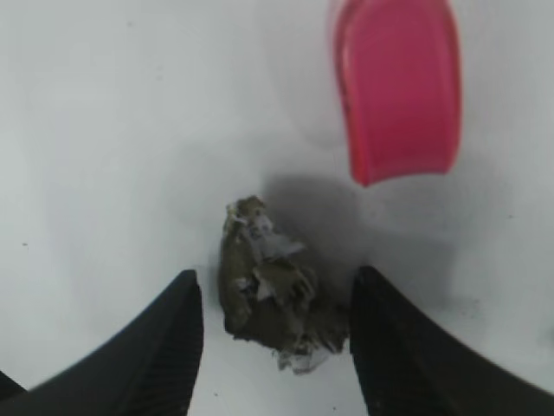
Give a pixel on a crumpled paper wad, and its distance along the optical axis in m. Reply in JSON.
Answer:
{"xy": [273, 295], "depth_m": 0.103}

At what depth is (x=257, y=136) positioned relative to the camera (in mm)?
106

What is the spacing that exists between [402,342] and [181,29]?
0.083m

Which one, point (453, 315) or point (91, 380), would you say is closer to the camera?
point (91, 380)

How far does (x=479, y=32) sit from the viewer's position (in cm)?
9.2

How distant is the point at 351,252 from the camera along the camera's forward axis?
114 mm

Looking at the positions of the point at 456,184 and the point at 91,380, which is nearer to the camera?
the point at 91,380

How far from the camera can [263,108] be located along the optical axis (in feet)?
0.341

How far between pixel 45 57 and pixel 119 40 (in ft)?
0.067

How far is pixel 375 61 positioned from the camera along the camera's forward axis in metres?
0.064

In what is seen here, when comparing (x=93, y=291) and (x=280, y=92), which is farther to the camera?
(x=93, y=291)

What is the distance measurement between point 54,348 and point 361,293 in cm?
10.3

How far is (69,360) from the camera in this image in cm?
14.1

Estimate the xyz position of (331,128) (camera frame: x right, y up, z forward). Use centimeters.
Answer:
(1.3, 1.5, 10.3)

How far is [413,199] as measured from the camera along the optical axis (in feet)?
0.351

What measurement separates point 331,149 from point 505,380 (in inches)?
2.34

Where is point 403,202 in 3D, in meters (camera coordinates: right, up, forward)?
(0.032, -0.003, 0.108)

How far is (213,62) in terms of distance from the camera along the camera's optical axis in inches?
4.00
